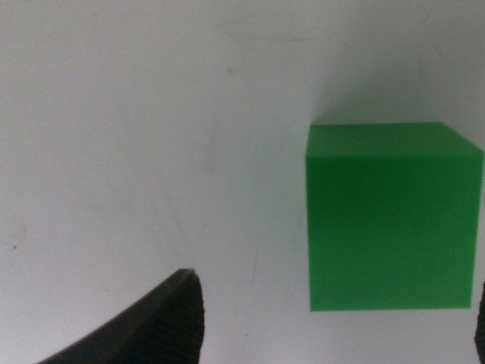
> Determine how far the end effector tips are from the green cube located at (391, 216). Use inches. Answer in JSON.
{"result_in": 1.2}
